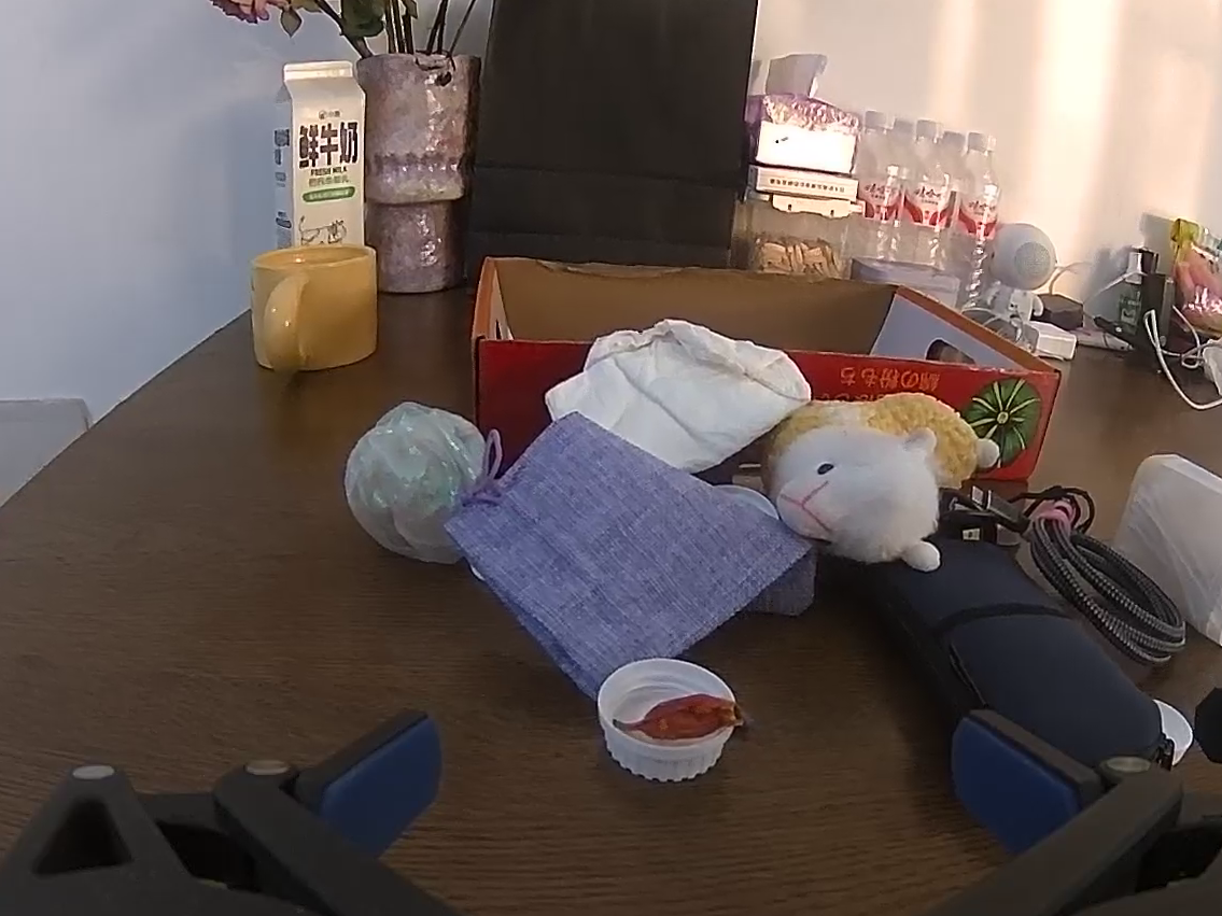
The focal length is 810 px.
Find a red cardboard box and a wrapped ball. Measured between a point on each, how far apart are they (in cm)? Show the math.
Red cardboard box: at (923, 378), depth ≈ 41.4 cm
Wrapped ball: at (413, 480), depth ≈ 29.6 cm
Difference across the image ≈ 23.7 cm
Depth difference = 41.4 - 29.6 = 11.8 cm
Total distance = √(difference across the image² + depth difference²) = √(23.7² + 11.8²) = 26.5 cm
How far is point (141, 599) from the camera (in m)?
0.27
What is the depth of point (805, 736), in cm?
25.6
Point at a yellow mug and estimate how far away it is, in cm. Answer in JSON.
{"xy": [312, 303], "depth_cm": 49.0}
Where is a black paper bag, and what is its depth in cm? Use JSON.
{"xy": [612, 114], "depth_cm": 68.9}
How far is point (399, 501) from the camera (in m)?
0.30
